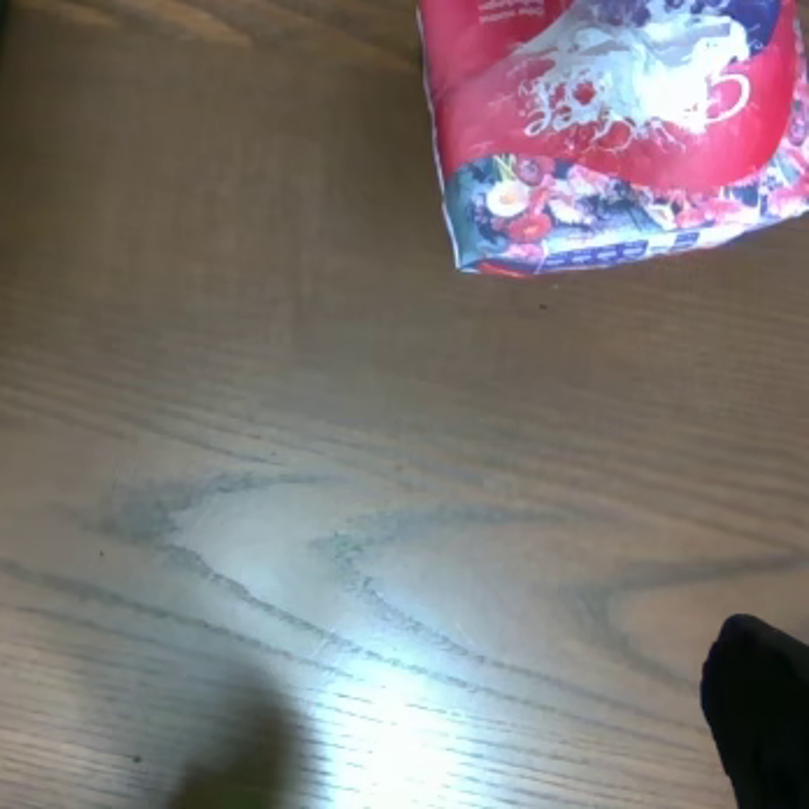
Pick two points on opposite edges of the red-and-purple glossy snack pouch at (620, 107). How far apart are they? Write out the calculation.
Physical size ~ 13.3 cm
Edges: (437, 128), (807, 87)
Apparent size = sqrt((807 - 437)**2 + (128 - 87)**2) = 372 px
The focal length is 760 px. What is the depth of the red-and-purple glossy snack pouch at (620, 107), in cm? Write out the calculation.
Depth = focal length * physical size / apparent size = 760 * 13.3 / 372 = 27.2 cm
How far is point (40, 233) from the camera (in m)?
0.340
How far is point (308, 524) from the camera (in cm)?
34.2
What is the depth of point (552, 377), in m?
0.331
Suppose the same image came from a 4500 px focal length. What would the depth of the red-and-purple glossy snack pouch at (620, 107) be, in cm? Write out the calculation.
Depth = focal length * physical size / apparent size = 4500 * 13.3 / 372 = 160.9 cm
